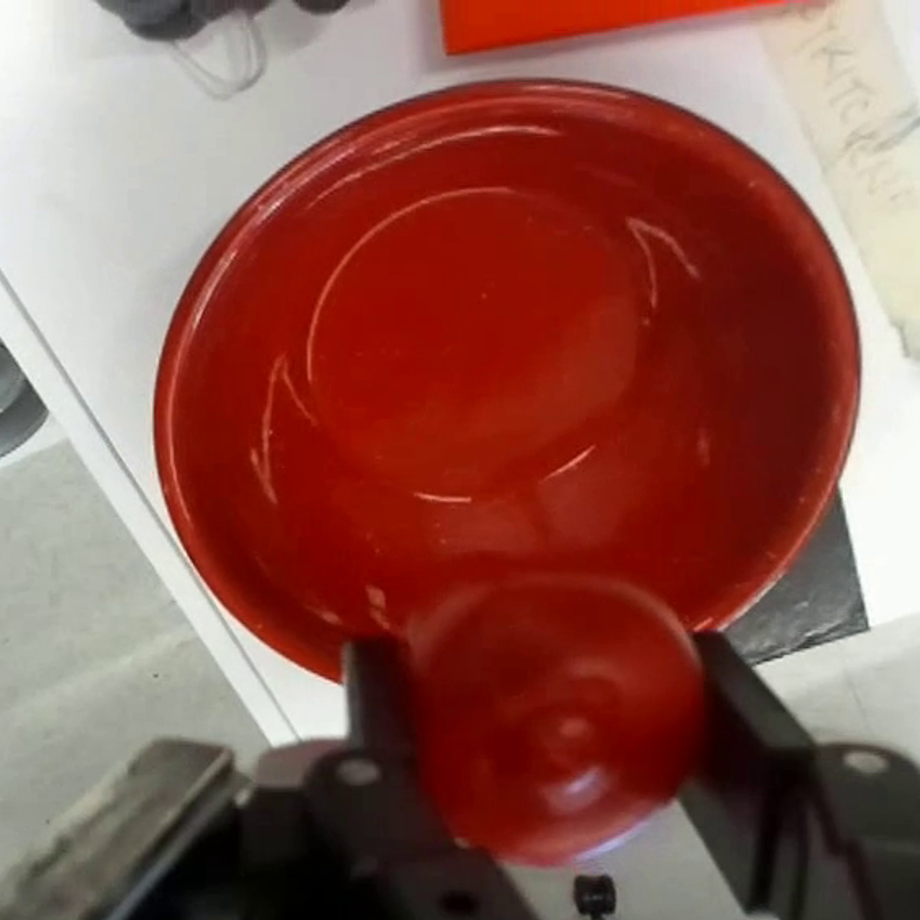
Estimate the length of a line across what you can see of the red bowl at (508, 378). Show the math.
Actual size ≈ 15.2 cm
Opposite edges: (156, 413), (852, 321)
Size in pixels = √((852 − 156)² + (413 − 321)²) = 702 px
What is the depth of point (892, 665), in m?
1.416
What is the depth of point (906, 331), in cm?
31.2
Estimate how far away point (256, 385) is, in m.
0.298
